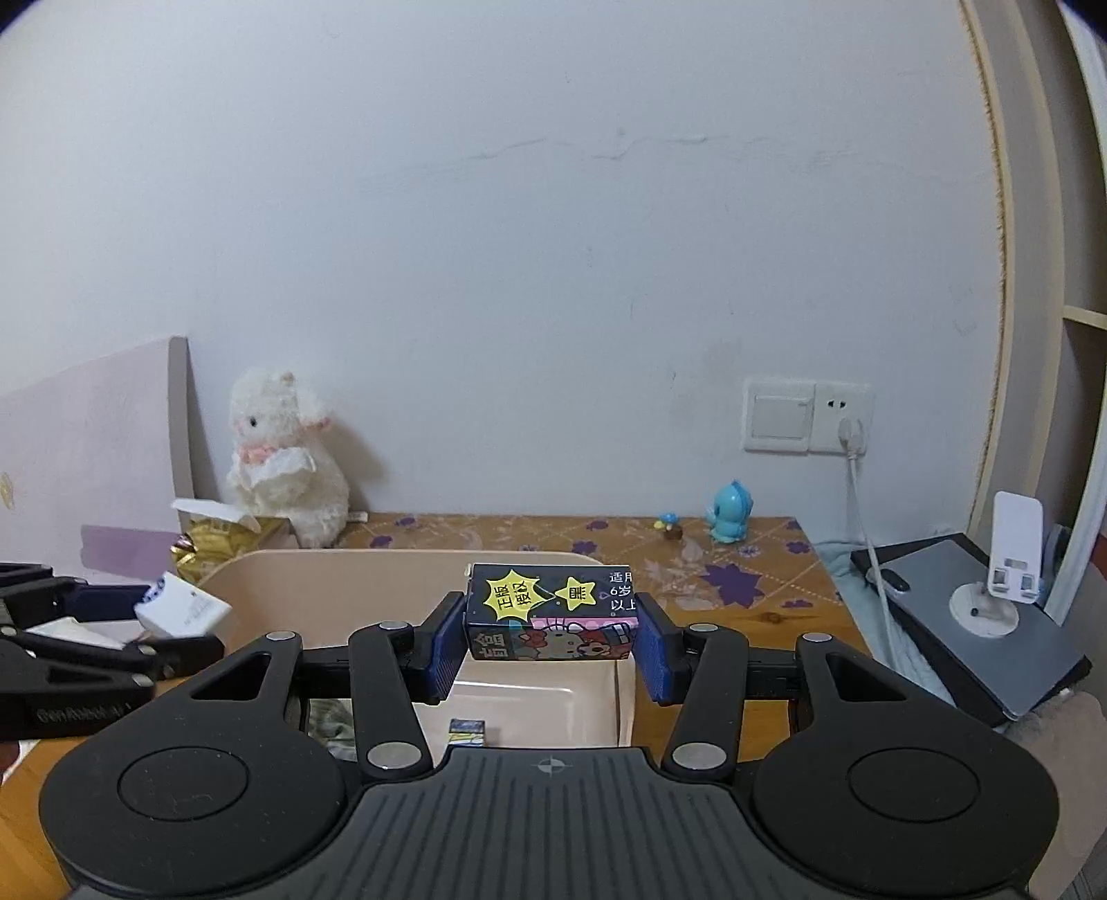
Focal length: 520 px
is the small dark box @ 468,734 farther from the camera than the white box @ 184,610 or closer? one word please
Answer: farther
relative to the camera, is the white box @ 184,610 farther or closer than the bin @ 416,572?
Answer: closer
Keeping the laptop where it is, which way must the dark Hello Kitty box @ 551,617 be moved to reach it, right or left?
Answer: right
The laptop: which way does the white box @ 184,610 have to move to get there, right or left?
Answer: right
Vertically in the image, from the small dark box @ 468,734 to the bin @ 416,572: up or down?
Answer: up
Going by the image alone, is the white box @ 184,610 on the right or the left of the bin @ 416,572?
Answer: left
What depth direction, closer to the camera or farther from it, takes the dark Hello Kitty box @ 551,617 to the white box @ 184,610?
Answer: farther
